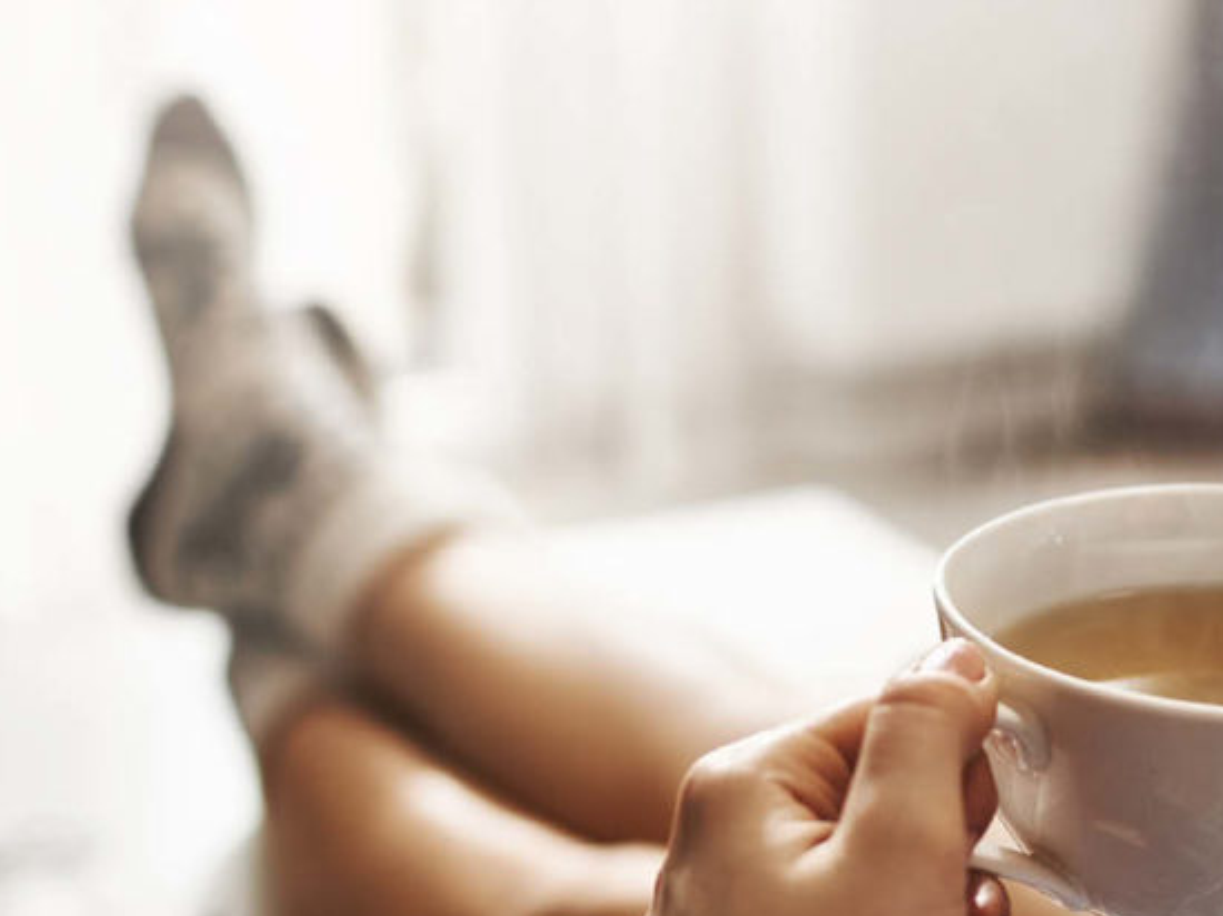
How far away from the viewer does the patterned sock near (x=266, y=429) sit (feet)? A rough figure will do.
4 ft

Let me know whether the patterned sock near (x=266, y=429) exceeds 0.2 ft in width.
Yes

